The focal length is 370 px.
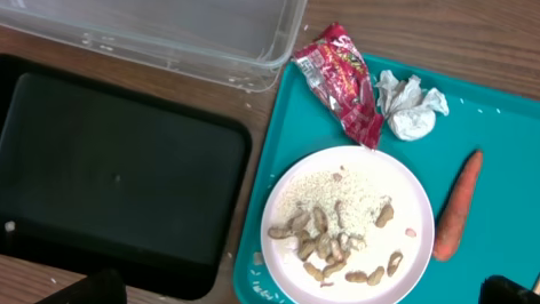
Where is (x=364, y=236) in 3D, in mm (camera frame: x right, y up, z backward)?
(103, -91, -394)

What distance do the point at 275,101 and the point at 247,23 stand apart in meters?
0.089

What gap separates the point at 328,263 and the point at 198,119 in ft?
0.689

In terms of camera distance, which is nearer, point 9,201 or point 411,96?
point 411,96

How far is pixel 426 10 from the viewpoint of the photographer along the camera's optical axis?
41.0cm

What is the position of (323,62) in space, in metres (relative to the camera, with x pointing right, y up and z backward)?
(0.055, 0.093, -0.382)

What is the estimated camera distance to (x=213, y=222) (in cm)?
41.0

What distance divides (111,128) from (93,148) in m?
0.028

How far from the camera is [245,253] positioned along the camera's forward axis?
1.319ft

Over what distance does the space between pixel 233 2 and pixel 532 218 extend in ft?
1.376

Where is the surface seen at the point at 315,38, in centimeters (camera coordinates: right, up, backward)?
(5.1, 12.6, -41.1)

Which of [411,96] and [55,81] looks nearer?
[411,96]

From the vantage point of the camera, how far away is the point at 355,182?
0.395m

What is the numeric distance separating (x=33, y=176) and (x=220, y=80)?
0.222 meters

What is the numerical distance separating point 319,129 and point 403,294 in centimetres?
20.0

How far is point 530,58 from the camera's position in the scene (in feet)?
1.335

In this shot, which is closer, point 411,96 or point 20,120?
point 411,96

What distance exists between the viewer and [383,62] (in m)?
0.395

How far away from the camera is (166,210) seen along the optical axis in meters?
0.411

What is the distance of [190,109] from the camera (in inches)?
16.00

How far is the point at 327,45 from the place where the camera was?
14.94 inches
